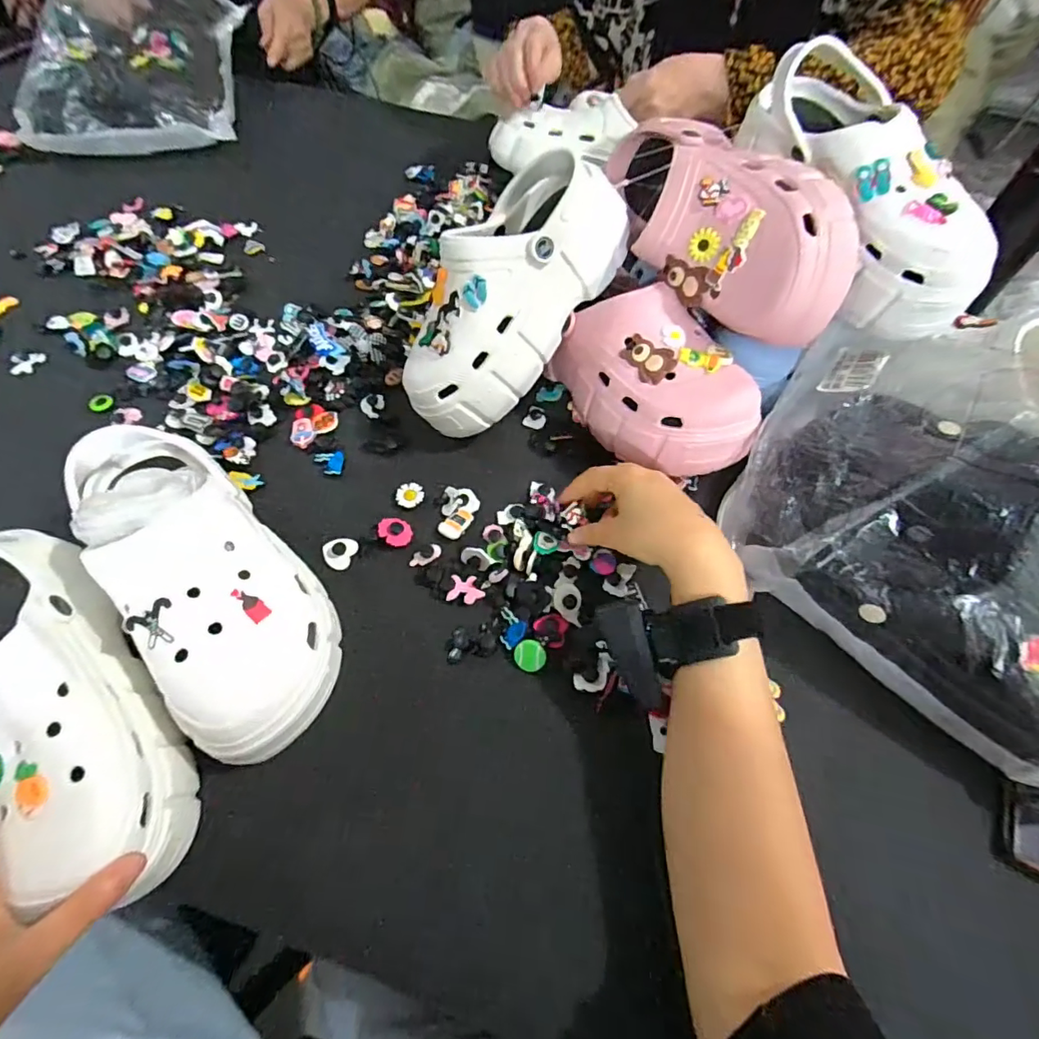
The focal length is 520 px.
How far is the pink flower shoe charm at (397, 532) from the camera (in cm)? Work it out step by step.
Edge pixels: (376, 532), (413, 533)
Real size ≈ 3.2 cm
Apparent size = √((413 − 376)² + (533 − 532)²) = 37 px
Distance = focal length × real size / apparent size = 520 × 3.2 / 37 = 45.0 cm
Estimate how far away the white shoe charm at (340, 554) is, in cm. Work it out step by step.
Edge pixels: (321, 550), (358, 550)
Real size ≈ 3.1 cm
Apparent size = 358 − 321 = 37 px
Distance = focal length × real size / apparent size = 520 × 3.1 / 37 = 43.6 cm
